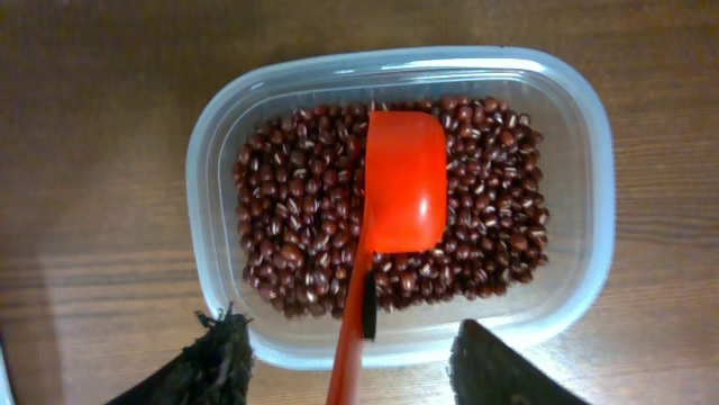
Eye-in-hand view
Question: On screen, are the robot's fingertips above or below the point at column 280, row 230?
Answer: below

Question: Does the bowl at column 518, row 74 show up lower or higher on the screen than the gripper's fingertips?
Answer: higher

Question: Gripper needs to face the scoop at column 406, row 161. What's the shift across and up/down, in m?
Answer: 0.019 right / 0.027 up

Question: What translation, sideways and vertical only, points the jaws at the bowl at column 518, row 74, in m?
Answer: 0.062 right / 0.057 up

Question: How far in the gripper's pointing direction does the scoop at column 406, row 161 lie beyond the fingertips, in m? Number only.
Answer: 0.063

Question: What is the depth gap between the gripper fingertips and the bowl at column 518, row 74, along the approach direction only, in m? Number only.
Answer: 0.077

